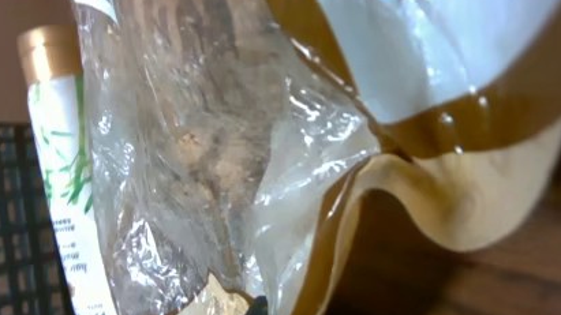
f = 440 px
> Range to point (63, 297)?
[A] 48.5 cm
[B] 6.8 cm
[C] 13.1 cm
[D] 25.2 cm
A
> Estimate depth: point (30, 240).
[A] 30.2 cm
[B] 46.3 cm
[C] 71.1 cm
B
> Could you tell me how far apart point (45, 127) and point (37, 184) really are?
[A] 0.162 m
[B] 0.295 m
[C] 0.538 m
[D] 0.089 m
B
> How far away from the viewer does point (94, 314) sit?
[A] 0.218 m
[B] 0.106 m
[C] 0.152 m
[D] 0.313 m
A
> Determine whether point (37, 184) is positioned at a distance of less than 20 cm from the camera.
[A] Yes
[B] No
B
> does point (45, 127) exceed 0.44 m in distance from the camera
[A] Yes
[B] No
B
